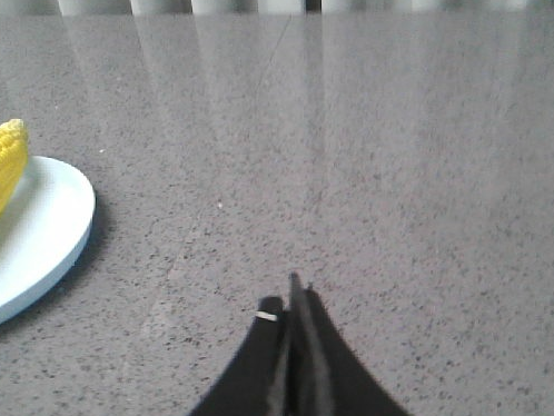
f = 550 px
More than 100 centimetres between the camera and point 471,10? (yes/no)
no
